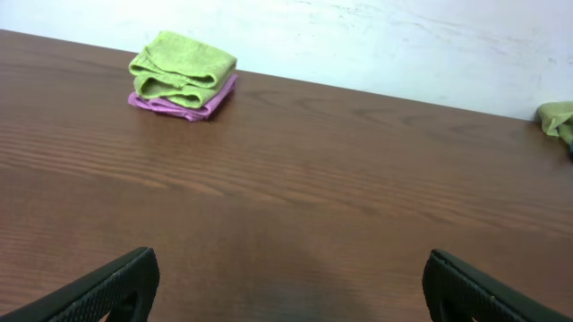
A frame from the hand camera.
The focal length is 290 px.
Lining my fingers up with the purple cloth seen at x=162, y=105 takes a sideways move of 7.0 inches to the left.
The forward distance from the fingertips along the approach axis to the purple cloth is 12.9 inches.
